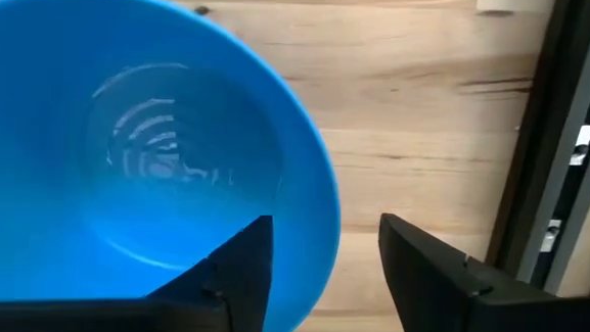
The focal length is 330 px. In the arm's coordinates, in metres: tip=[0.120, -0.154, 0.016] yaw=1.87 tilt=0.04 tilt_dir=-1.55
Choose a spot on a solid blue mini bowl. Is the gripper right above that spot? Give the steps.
Solid blue mini bowl: pixel (143, 141)
Spot straight below the gripper: (326, 187)
Error right in the image ≈ -0.072 m
Error up in the image ≈ 0.022 m
Image right, in the arm's axes = (cos(yaw), sin(yaw)) = (cos(1.87), sin(1.87)) = (-0.295, 0.956)
Image up, in the arm's axes = (-sin(yaw), cos(yaw)) = (-0.956, -0.295)
Move = error right * image right + error up * image up = -0.072 * (-0.295, 0.956) + 0.022 * (-0.956, -0.295) = (0.000, -0.075) m
Goal = tip + move = (0.120, -0.154) + (0.000, -0.075) = (0.120, -0.229) m
Length of the move = sqrt(0.000^2 + (-0.075)^2) = 0.075 m
Lined up (within 0.02 m)? 0.075 >= 0.02, so no
